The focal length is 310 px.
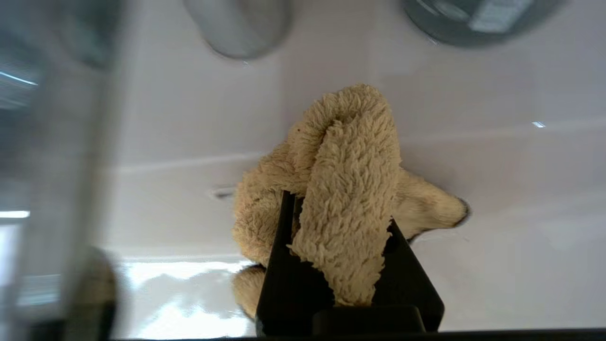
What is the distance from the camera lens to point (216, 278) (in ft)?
0.864

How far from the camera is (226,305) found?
10.22 inches

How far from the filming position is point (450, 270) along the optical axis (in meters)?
0.221

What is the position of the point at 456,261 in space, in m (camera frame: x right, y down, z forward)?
(0.111, 0.065, 0.220)

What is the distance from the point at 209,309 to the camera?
26.0 centimetres

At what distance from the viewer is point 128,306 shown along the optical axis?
26.7 cm

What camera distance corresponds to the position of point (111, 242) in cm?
26.7

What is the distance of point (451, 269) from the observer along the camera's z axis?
22.1 centimetres

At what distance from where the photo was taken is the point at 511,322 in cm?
20.9

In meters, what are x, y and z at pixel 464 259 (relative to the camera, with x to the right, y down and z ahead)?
(0.116, 0.063, 0.219)

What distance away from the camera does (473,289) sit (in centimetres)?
21.7
